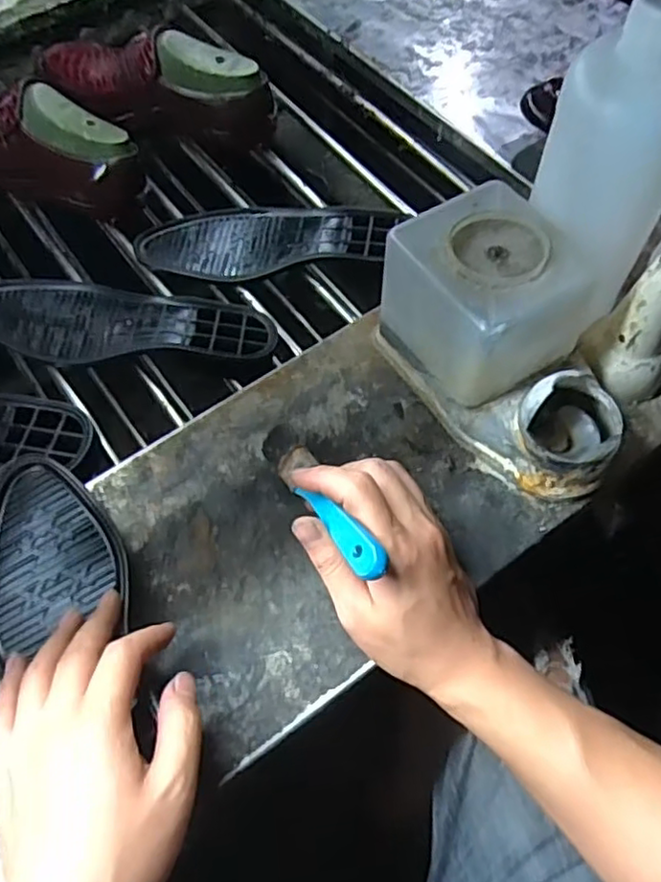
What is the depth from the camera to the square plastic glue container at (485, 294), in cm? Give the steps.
Opposite edges: (390, 346), (566, 239)
Actual size parallel to the image plane ≈ 14.4 cm
Apparent size = sqrt((566 - 390)^2 + (346 - 239)^2) = 206 px
Focal length ≈ 650 px
Depth = focal length * actual size / apparent size = 650 * 14.4 / 206 = 45.4 cm
